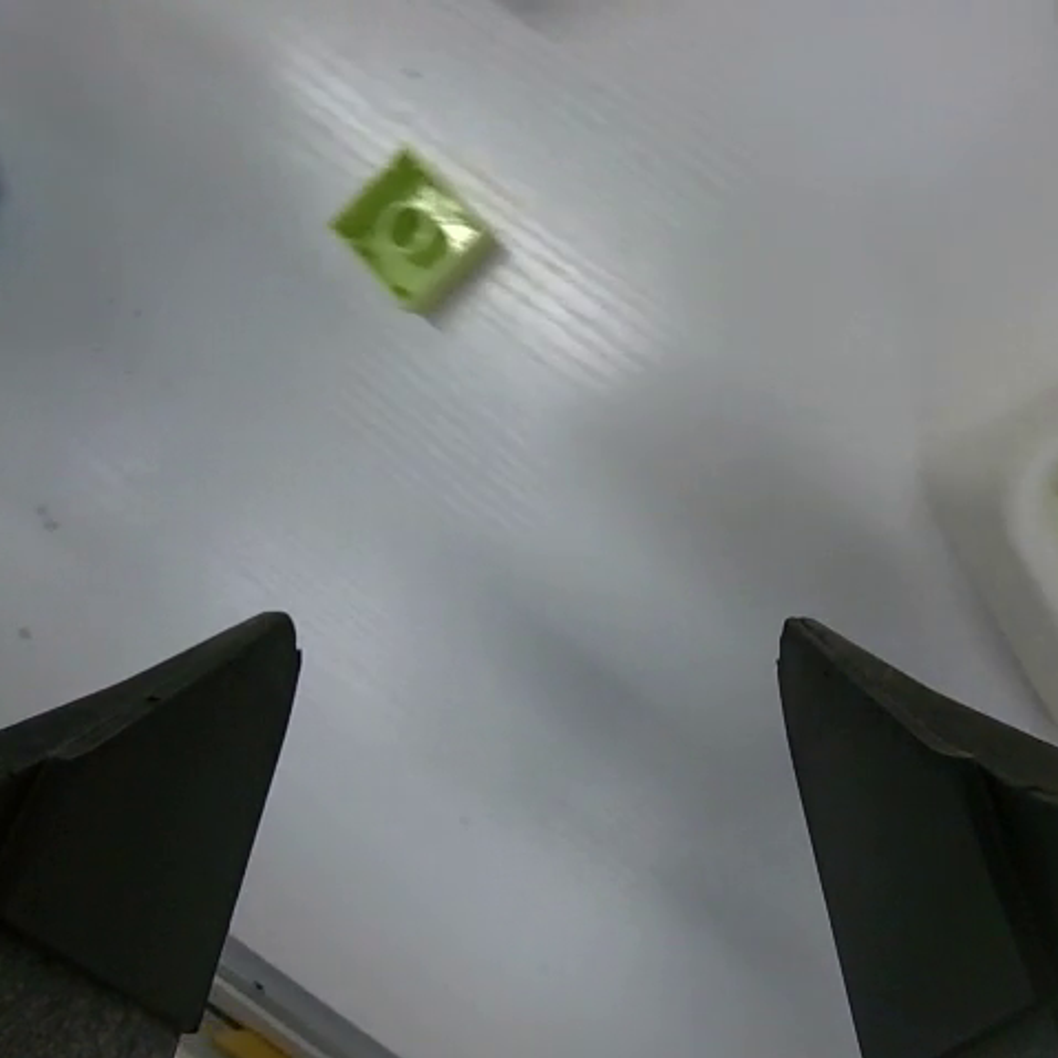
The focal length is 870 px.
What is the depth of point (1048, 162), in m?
0.238
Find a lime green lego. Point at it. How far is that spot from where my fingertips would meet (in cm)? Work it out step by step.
Where the fingertips would meet: at (533, 635), depth ≈ 14.9 cm
Lime green lego: at (418, 237), depth ≈ 23.6 cm
Forward = object depth − fingertip depth = 23.6 − 14.9 = 8.7 cm
Right of the fingertips ≈ -3.5 cm
Down from the fingertips ≈ -9.7 cm
Straight-line distance = √(forward² + right² + down²) = √(8.7² + (-3.5)² + (-9.7)²) = 13.5 cm
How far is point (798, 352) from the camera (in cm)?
25.0
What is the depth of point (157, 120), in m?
0.255
